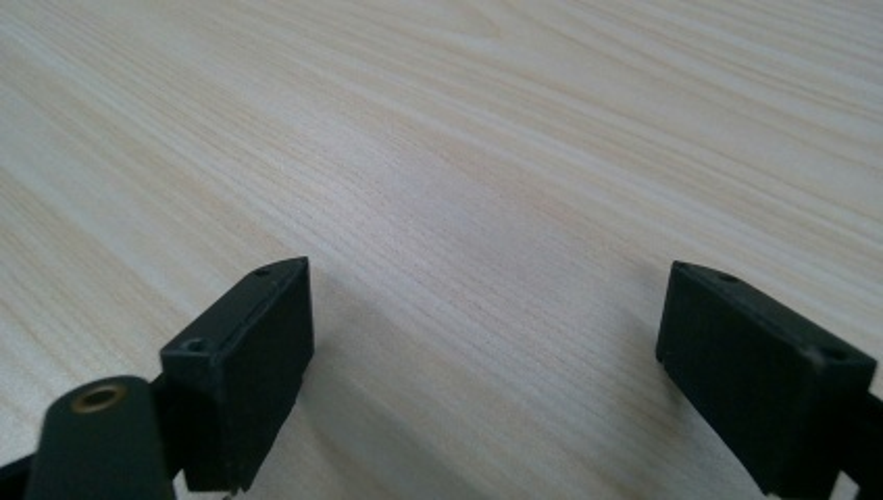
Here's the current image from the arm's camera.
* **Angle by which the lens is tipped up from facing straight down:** 29 deg
